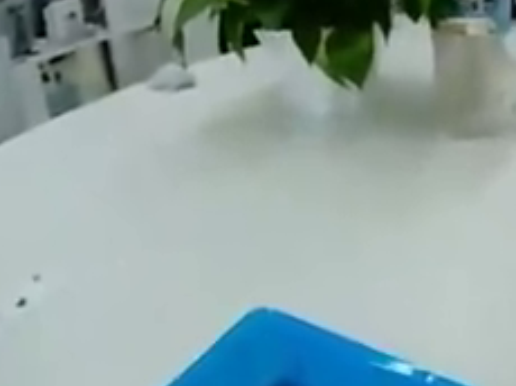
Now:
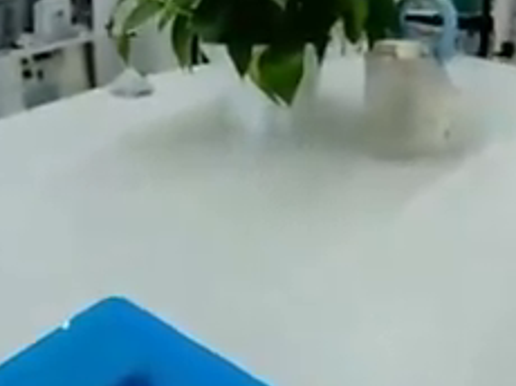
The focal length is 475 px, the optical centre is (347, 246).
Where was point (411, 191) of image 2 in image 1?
[494, 168]
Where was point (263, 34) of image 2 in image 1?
[327, 17]
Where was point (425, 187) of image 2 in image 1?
[505, 163]
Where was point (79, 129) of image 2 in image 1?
[128, 128]
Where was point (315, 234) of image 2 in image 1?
[417, 219]
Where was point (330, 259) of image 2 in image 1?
[441, 244]
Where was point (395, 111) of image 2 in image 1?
[465, 87]
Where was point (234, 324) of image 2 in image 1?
[366, 320]
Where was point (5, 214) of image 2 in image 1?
[72, 225]
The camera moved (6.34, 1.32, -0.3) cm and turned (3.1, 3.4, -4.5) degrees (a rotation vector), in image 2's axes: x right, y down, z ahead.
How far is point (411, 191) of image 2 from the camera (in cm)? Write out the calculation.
Same point in image 1: (494, 168)
Lens distortion: too large to triangulate
Depth by eye ≈ 49.5 cm
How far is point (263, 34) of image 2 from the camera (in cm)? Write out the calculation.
Same point in image 1: (327, 17)
Lens distortion: too large to triangulate
Depth by eye ≈ 50.9 cm
